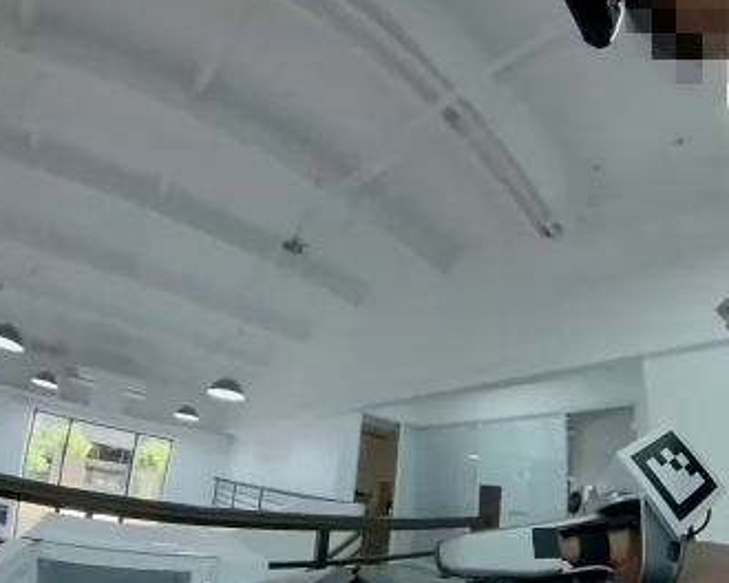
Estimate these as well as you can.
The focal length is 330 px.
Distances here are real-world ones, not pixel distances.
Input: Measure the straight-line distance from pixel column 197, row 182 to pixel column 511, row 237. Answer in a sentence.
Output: The estimated distance from pixel column 511, row 237 to pixel column 197, row 182 is 10.6 ft.
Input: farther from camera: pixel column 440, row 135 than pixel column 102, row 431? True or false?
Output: false
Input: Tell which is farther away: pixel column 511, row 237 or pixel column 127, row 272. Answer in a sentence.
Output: From the camera's viewpoint, the farther of pixel column 511, row 237 and pixel column 127, row 272 is pixel column 127, row 272.
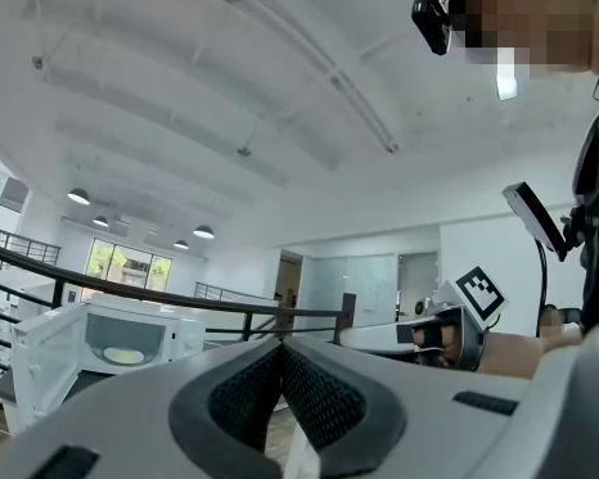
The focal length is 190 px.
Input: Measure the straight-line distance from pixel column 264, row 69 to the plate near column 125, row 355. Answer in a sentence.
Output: The estimated distance from the plate near column 125, row 355 to pixel column 264, row 69 is 10.0 ft.
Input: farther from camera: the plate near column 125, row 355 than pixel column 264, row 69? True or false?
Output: false
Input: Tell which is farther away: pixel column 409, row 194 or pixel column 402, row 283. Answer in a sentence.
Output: From the camera's viewpoint, the farther of pixel column 409, row 194 and pixel column 402, row 283 is pixel column 402, row 283.
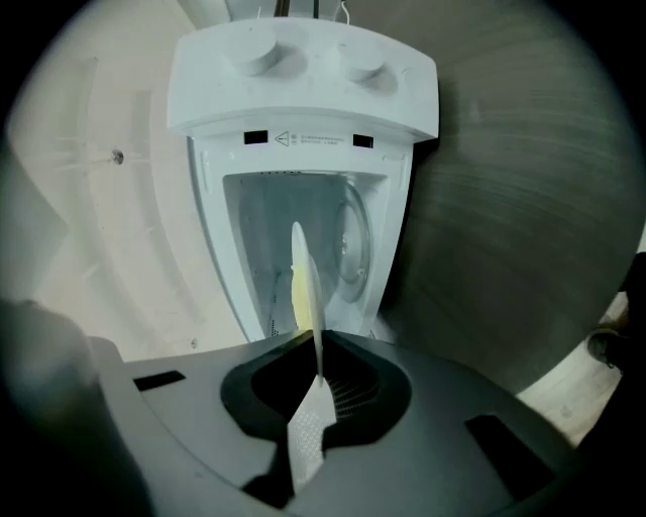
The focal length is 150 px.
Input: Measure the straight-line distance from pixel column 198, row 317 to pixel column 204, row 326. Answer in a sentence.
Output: The estimated distance from pixel column 204, row 326 to pixel column 198, row 317 is 1.0 ft.
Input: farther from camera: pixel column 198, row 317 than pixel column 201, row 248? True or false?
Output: false
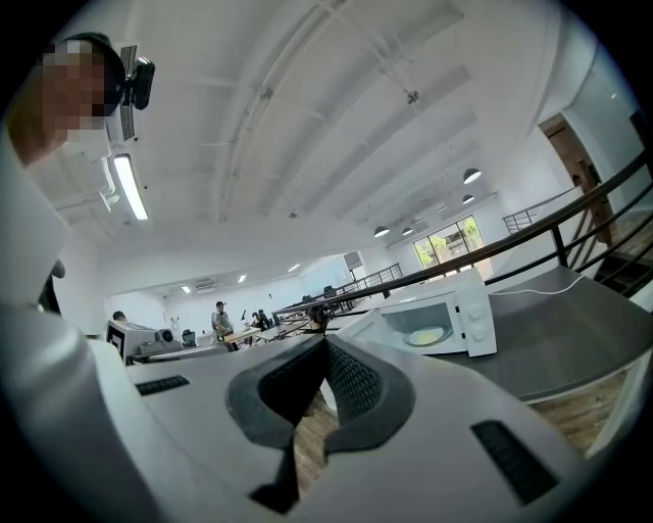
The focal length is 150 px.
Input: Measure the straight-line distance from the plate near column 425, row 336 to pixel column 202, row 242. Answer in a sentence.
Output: The estimated distance from pixel column 202, row 242 to the plate near column 425, row 336 is 14.3 ft.
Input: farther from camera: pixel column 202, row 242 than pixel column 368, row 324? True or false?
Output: true
